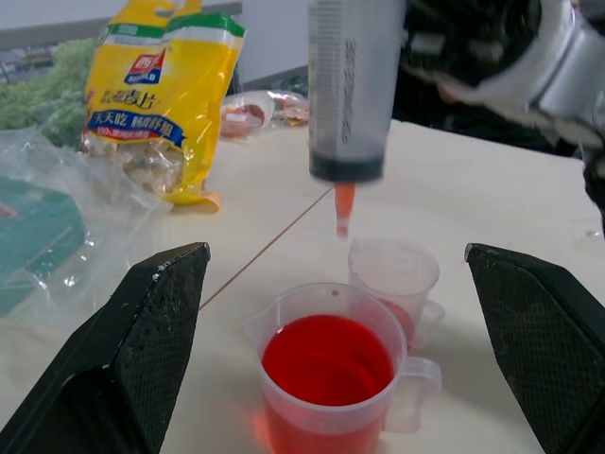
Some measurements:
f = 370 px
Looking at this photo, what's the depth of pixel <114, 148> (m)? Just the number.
0.480
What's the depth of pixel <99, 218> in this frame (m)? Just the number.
0.417
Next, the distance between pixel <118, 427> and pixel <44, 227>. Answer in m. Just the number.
0.394
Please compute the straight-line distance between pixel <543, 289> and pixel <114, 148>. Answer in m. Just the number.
0.512
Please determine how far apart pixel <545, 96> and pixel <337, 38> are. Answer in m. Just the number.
0.129
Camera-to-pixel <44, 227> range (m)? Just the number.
0.378
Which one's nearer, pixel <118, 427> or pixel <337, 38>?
pixel <118, 427>
